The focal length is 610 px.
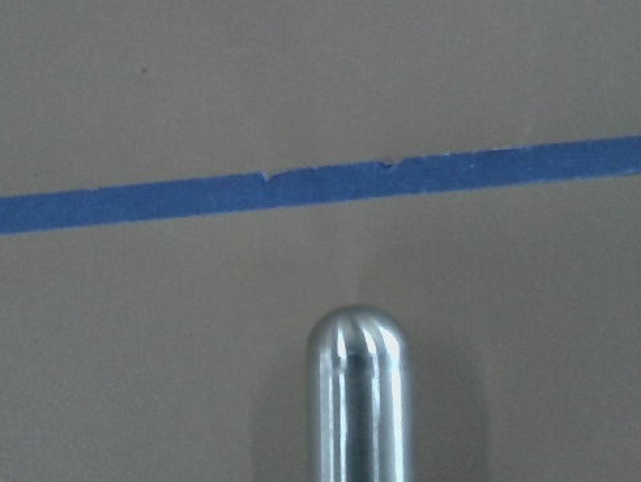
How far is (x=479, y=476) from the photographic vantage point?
0.166 m

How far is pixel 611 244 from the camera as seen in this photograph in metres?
0.161

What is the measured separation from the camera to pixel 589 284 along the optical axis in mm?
162

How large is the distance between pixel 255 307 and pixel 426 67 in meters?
0.077

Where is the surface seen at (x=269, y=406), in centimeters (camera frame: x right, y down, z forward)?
(-1.4, 4.5, 16.4)

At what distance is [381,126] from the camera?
159mm

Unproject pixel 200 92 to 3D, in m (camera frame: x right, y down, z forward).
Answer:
(-0.031, -0.039, 0.158)

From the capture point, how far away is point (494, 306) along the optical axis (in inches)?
6.39

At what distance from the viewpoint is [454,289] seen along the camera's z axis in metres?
0.162

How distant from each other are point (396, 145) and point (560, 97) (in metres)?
0.045

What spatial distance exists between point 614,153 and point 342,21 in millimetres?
79

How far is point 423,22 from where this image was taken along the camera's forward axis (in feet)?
0.514

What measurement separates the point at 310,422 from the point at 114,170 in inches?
3.34

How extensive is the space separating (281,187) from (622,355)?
4.01 inches

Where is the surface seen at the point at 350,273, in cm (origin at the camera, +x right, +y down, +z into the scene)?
(0.8, 0.9, 16.2)

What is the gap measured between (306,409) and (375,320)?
31 mm

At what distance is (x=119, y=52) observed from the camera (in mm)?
157

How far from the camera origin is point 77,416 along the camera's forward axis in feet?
0.540
